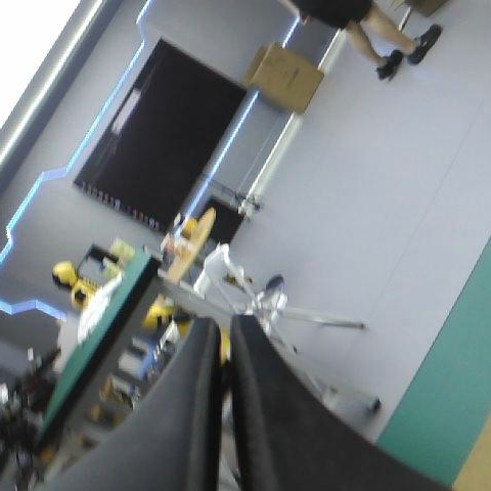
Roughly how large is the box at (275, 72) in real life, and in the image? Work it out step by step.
Actual size ≈ 81.0 cm
Edge pixels: (254, 61), (314, 94)
Apparent size = √((314 - 254)² + (94 - 61)²) = 68 px
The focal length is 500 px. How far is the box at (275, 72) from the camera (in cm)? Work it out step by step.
Depth = focal length × actual size / apparent size = 500 × 81.0 / 68 = 595.6 cm
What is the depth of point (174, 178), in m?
6.106
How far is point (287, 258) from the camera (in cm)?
441.5
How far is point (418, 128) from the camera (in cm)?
347.3
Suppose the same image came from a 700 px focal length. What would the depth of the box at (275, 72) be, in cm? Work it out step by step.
Depth = focal length × actual size / apparent size = 700 × 81.0 / 68 = 833.8 cm
